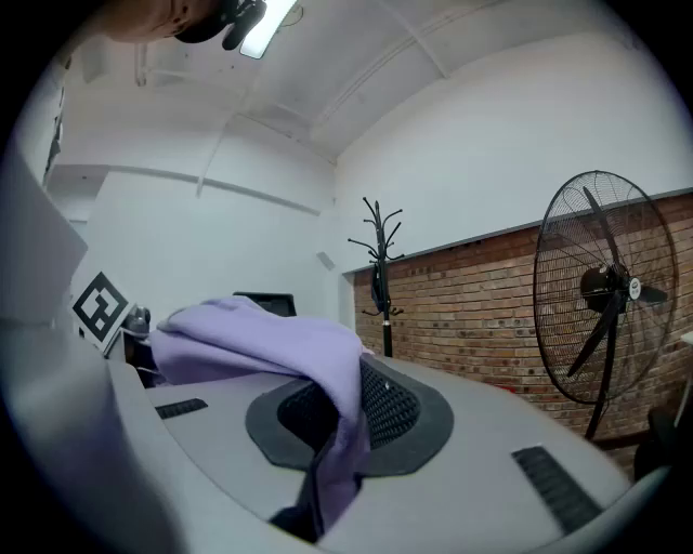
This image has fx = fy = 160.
less depth (the surface at (231, 281) vs the surface at (350, 128)): surface at (231, 281)
depth reading for the surface at (255, 256) (centimetres): 130.0
the surface at (233, 161) distance from viewpoint (centimetres): 117.7
estimated 3D distance, the surface at (426, 263) to the surface at (231, 281) (centimetres): 154.3
the surface at (426, 263) z-depth (centimetres): 116.5
